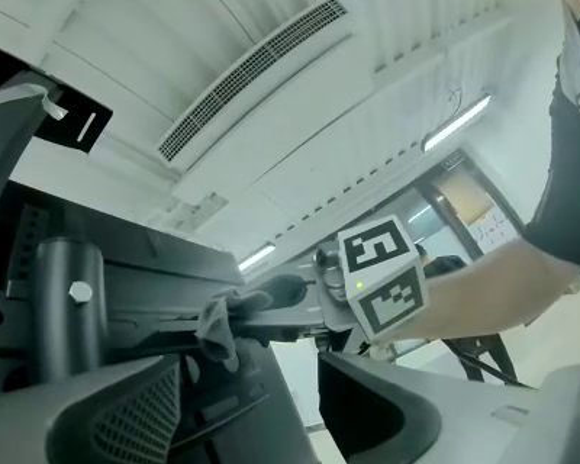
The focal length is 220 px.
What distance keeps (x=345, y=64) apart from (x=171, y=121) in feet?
3.907

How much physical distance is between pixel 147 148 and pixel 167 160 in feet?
1.105

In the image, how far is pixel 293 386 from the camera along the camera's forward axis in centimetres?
293.5

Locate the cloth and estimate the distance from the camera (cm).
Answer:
[222,329], 15.8 cm

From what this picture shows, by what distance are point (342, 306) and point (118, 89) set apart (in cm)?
156.0

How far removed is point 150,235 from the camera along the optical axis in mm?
369

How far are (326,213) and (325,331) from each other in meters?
3.332

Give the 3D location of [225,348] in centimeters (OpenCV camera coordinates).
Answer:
(-5.2, 9.8, 16.2)

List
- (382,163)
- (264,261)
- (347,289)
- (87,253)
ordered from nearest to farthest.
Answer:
(87,253) → (347,289) → (382,163) → (264,261)

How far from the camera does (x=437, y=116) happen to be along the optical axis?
2690mm

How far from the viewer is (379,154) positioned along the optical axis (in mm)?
2882

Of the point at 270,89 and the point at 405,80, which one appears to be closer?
the point at 270,89

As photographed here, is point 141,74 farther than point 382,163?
No

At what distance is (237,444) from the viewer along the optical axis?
22.9 cm

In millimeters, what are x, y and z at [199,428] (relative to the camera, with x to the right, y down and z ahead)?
(-72, 171, 136)

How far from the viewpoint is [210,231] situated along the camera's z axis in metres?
2.551

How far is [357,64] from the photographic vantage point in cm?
125.1

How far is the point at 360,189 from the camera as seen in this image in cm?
331.8
